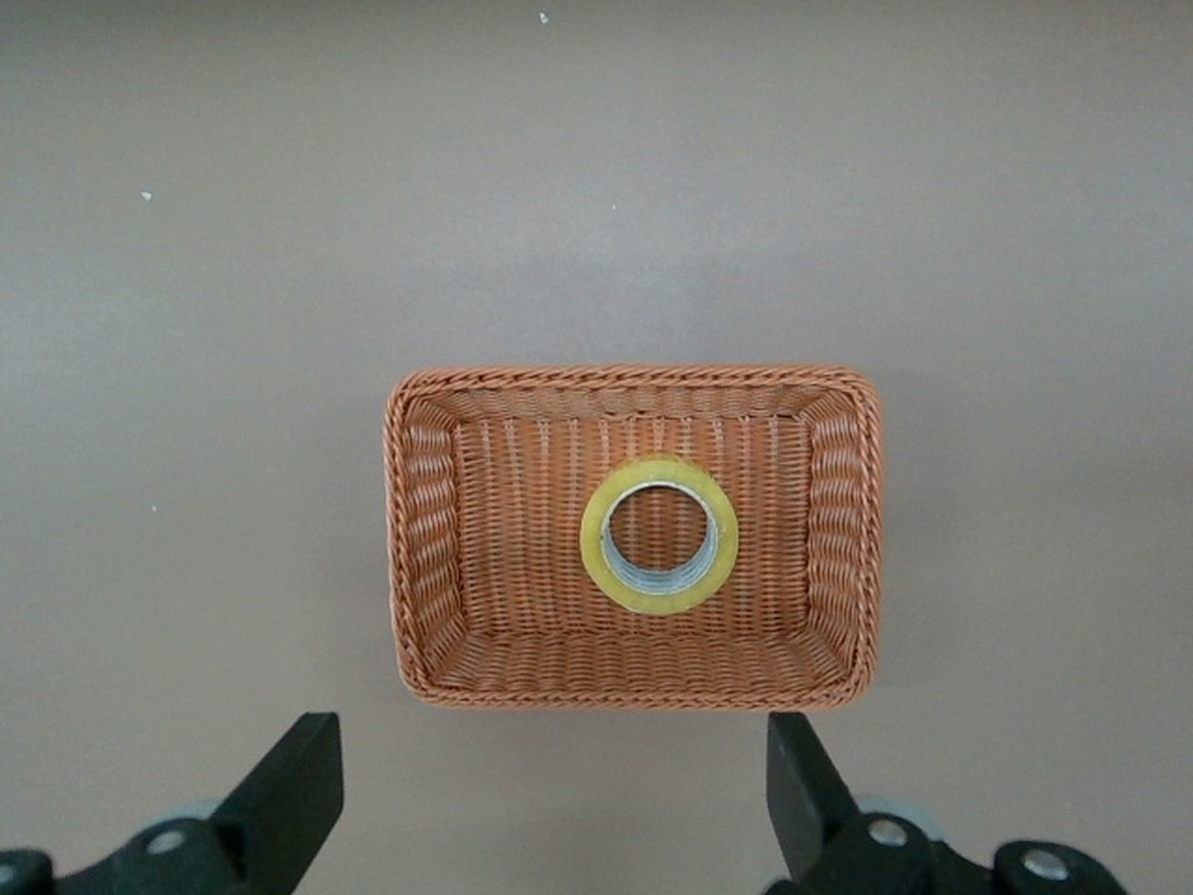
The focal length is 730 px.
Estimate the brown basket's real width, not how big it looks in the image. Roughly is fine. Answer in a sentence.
I'd say 9 in.
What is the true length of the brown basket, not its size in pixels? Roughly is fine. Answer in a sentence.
It comes to about 13 in.
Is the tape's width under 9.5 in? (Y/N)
Y.
